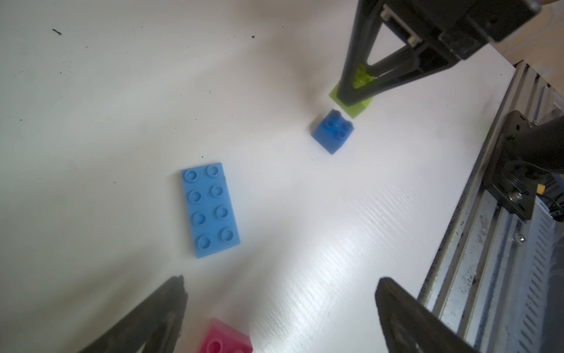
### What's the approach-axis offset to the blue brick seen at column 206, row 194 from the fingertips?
around 66 mm

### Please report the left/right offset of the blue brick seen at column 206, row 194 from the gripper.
left 57 mm

